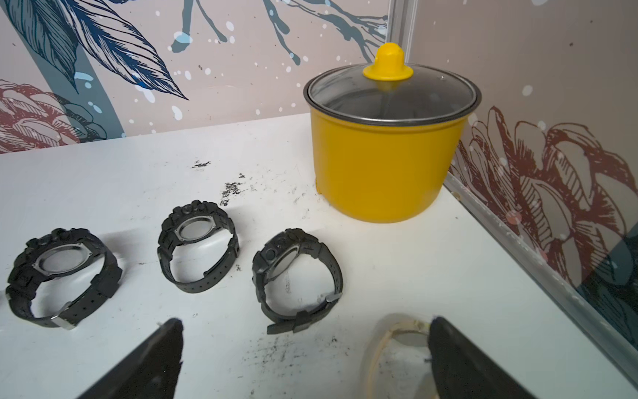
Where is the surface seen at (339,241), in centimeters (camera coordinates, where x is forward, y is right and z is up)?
(27.1, 2.2, -4.2)

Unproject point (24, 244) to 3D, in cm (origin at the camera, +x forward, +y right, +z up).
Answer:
(27.4, -34.8, -5.0)

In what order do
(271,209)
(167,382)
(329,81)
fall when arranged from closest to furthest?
(167,382) < (329,81) < (271,209)

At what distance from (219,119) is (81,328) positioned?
0.412 meters

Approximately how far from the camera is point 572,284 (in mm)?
280

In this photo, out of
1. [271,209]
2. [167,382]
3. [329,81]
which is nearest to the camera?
[167,382]

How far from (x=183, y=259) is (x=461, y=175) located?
409 mm

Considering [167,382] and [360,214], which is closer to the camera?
[167,382]

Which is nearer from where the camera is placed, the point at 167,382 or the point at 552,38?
the point at 167,382

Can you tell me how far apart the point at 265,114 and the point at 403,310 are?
18.05 inches

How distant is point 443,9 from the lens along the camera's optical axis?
1.220 ft

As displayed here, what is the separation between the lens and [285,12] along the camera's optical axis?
17.38 inches

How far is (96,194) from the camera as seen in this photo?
1.108 ft

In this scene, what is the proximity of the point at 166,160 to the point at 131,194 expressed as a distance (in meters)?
0.086

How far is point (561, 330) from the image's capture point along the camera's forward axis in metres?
0.207

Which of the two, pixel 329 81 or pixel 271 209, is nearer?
pixel 329 81

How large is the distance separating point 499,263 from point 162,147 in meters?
0.513

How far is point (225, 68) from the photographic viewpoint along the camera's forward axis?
47.1 centimetres

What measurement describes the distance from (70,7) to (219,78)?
0.789 ft

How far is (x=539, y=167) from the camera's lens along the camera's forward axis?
281 millimetres

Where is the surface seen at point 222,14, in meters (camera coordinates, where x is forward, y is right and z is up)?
(0.422, -0.173, 0.309)

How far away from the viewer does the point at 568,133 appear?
0.811 ft

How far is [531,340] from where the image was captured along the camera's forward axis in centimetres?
20.1
